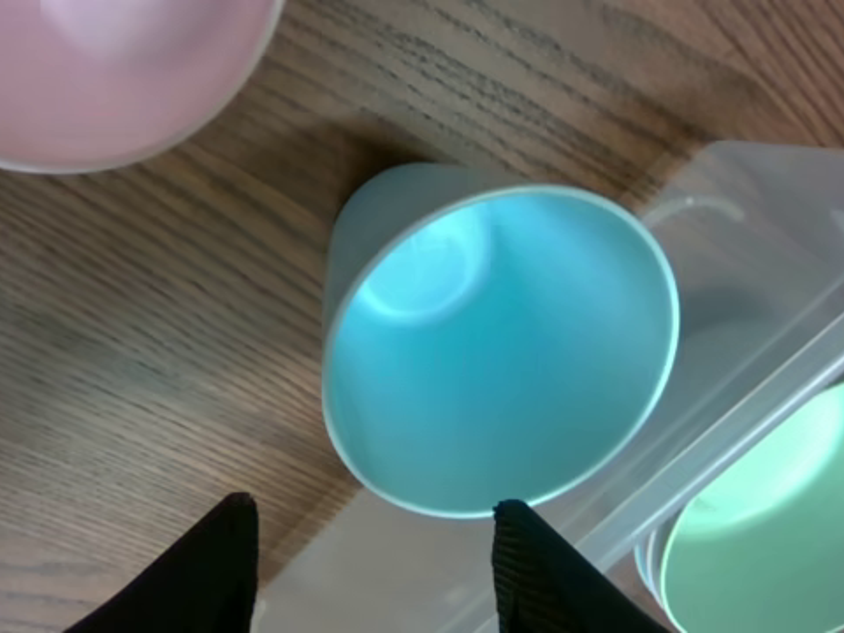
[request] If the jaws kept going straight ahead, would they pass within 2 centimeters of the teal cup @ [502, 310]? Return JSON.
[reply] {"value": false}
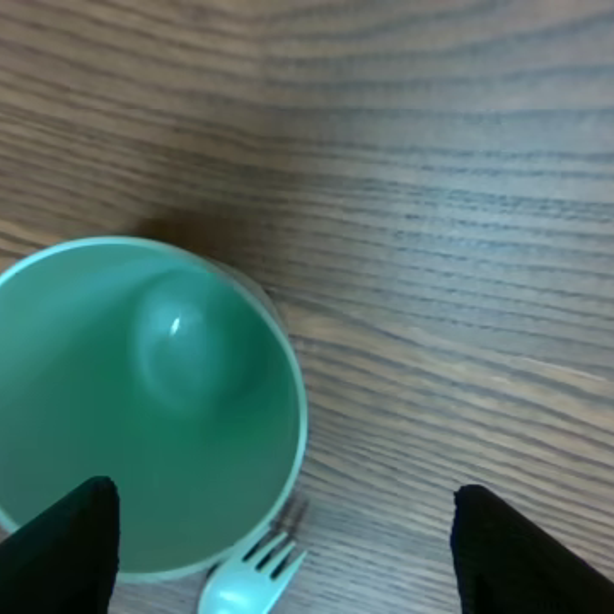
[request] If the jaws kept going straight ahead, would they pass within 2.5 centimeters of the teal cup? Return JSON.
[reply] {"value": false}
